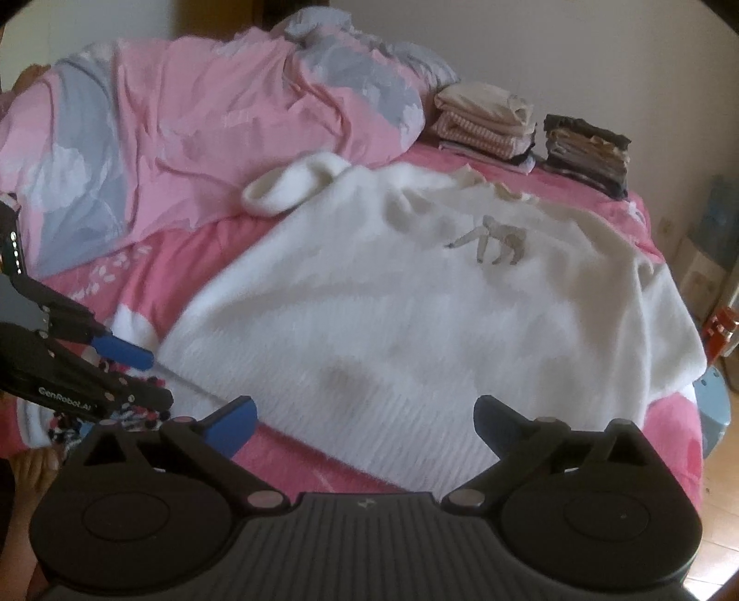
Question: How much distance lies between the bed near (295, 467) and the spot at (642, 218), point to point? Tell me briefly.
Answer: approx 1.006 meters

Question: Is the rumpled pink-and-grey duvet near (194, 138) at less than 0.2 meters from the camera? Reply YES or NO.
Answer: NO

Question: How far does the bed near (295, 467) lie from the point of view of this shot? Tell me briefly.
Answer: About 0.201 meters from the camera.

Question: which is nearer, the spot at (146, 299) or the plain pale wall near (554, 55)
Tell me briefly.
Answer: Going with the spot at (146, 299).

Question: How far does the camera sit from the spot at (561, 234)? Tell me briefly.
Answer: Around 0.449 meters.

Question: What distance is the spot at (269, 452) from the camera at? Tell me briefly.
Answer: 0.207 meters.

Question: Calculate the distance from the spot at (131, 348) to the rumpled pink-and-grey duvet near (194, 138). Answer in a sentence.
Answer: The distance is about 0.396 meters.

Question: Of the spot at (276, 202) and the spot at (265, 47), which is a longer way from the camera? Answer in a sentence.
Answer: The spot at (265, 47) sits farther back.

